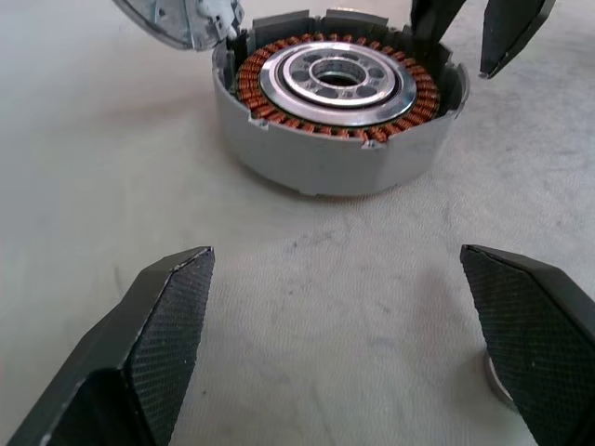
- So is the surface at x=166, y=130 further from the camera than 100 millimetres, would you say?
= Yes
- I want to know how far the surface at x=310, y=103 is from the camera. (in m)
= 0.131
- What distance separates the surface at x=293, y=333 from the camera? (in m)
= 0.099
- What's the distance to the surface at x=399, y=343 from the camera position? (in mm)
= 99
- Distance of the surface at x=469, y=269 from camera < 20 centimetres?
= Yes
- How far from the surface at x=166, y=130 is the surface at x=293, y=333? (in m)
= 0.098
